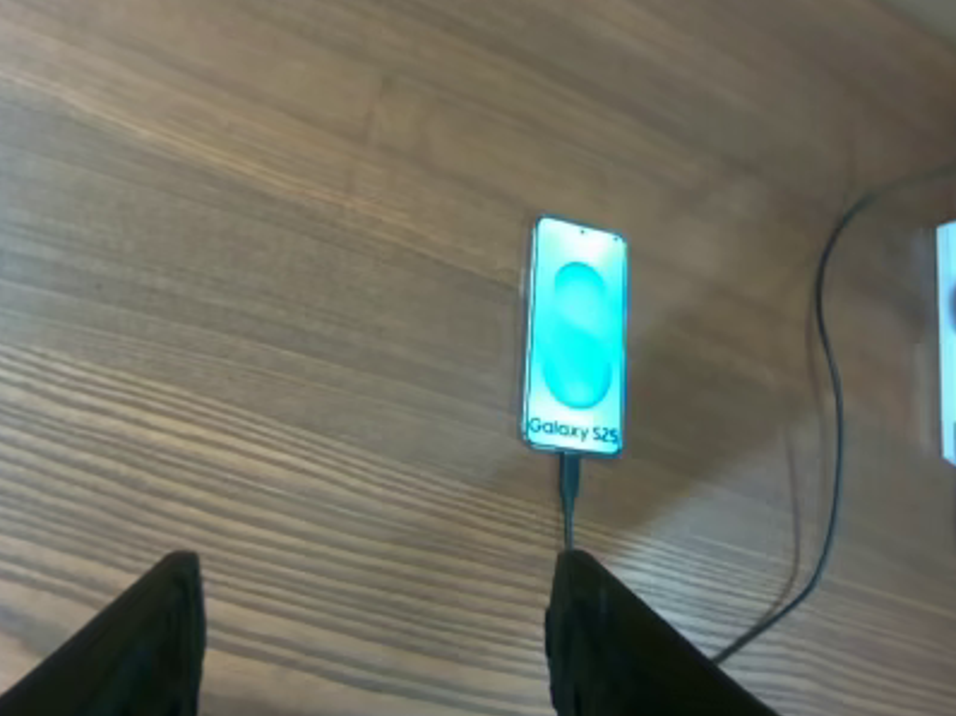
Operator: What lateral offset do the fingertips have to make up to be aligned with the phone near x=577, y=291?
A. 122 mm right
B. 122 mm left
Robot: A. 122 mm right
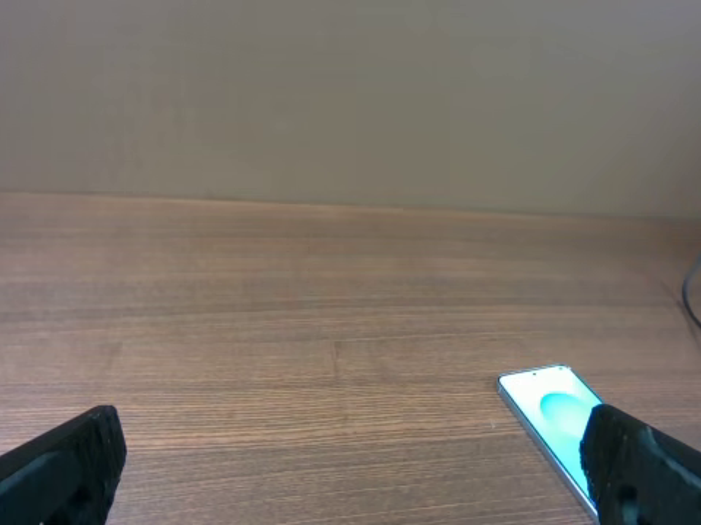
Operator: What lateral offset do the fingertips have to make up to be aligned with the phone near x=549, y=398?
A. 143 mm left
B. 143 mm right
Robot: B. 143 mm right
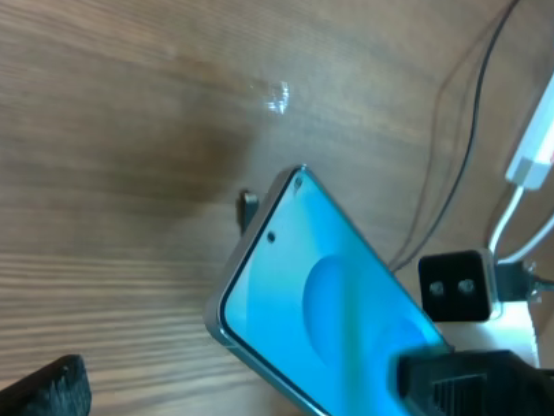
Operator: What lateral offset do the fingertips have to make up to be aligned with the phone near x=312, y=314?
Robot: 8 mm right
